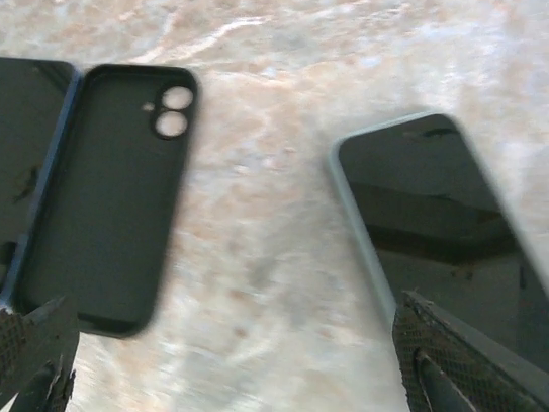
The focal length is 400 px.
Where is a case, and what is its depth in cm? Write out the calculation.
Pixel: (109, 194)
Opposite edges: (78, 307), (138, 66)
Span in pixels = sqrt((138 - 78)^2 + (307 - 66)^2) = 248 px
Real span: about 14.1 cm
Distance = focal length * real span / span in pixels = 400 * 14.1 / 248 = 22.7 cm
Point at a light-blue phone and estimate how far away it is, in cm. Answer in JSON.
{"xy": [438, 210], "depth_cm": 19.1}
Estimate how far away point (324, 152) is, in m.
0.220
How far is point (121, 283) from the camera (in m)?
0.197
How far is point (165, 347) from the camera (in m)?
0.186
